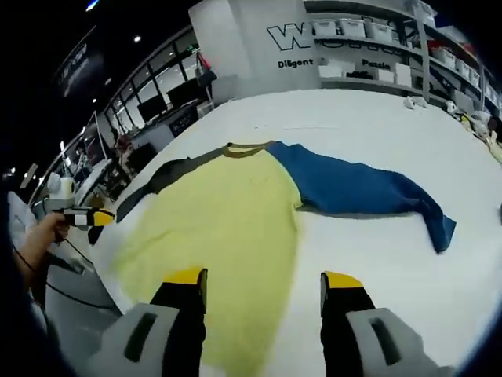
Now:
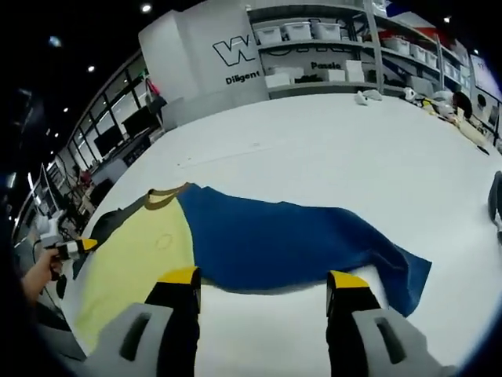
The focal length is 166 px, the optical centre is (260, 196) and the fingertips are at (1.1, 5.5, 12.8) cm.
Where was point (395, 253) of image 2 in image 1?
[435, 205]
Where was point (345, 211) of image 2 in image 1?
[403, 175]
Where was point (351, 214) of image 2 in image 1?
[406, 177]
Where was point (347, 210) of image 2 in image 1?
[404, 175]
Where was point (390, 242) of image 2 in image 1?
[430, 197]
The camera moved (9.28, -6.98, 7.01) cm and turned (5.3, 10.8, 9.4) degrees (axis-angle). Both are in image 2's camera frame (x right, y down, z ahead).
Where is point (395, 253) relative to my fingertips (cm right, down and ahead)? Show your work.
Match in image 1: (435, 205)
Lens distortion: too large to triangulate
Depth by eye ≈ 12.4 cm
Right of the camera ≈ 14.2 cm
Down from the camera ≈ 6.0 cm
From the fingertips = (right, down, depth) - fingertips = (14.2, 6.0, 12.4) - (1.1, 5.5, 12.8) = (13.1, 0.5, -0.4) cm
Between the fingers? no
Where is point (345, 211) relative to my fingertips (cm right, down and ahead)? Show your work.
Match in image 1: (403, 175)
Lens distortion: too large to triangulate
Depth by eye ≈ 18.7 cm
Right of the camera ≈ 10.6 cm
Down from the camera ≈ 1.9 cm
From the fingertips = (right, down, depth) - fingertips = (10.6, 1.9, 18.7) - (1.1, 5.5, 12.8) = (9.5, -3.6, 5.9) cm
Between the fingers? no
